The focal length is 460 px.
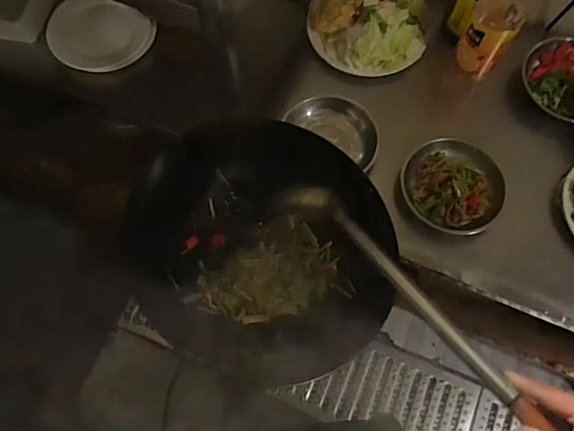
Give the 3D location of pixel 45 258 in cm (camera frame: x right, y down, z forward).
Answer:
(-100.6, 17.8, 192.4)

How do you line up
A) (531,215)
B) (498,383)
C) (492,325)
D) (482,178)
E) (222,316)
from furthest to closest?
(492,325), (531,215), (482,178), (222,316), (498,383)

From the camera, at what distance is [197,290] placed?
66.3 cm

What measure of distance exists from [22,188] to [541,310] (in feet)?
6.20

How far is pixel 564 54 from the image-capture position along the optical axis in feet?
2.98

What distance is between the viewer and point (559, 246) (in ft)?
2.76

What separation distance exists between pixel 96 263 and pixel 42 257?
0.21m

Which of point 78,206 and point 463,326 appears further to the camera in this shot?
point 78,206

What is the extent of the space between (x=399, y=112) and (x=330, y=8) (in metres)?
0.25

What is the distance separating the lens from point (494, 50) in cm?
82.2

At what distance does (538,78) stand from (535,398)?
0.67 metres

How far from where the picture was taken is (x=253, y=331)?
0.67 m

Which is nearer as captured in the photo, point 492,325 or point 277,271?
point 277,271

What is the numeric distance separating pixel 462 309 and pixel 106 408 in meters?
1.22

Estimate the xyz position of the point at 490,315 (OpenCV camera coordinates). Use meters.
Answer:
(0.578, 0.283, 1.313)

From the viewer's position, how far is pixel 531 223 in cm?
90.4

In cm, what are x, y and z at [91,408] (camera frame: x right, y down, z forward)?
(-67.2, 66.1, 158.4)

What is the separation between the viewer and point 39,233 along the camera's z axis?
1922 millimetres

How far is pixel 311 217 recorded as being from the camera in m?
0.76

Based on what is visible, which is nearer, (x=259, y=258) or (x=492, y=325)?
(x=259, y=258)

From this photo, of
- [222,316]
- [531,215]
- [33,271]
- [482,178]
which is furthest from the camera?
[33,271]

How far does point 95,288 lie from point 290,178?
1529mm

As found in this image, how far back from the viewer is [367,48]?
2.895ft
